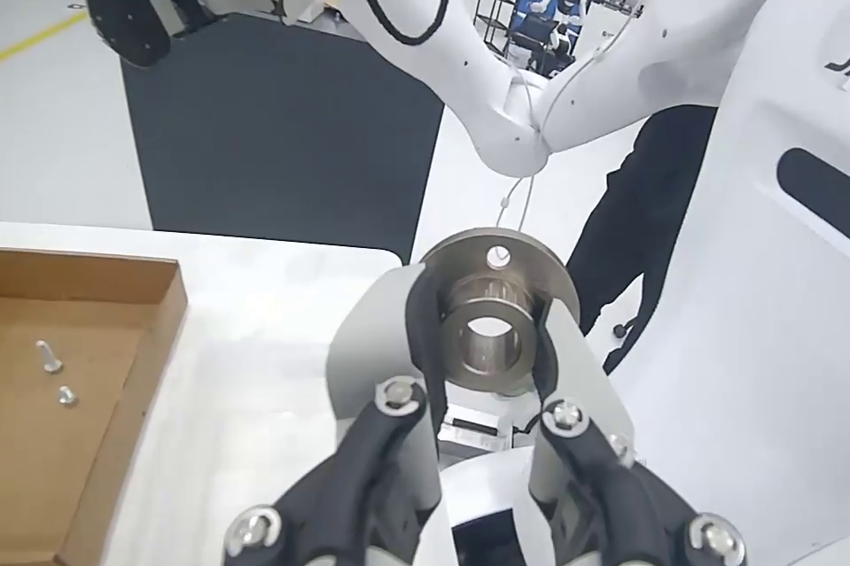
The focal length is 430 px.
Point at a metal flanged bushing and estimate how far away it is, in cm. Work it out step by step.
Position in the image: (494, 278)
Opposite edges: (490, 228), (522, 390)
Span in the image = sqrt((522 - 490)^2 + (390 - 228)^2) = 165 px
Physical span: about 5.1 cm
Distance from the camera = focal length * physical span / span in the image = 430 * 5.1 / 165 = 13.3 cm
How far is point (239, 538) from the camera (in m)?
0.070
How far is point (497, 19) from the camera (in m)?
4.958
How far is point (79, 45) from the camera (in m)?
2.662
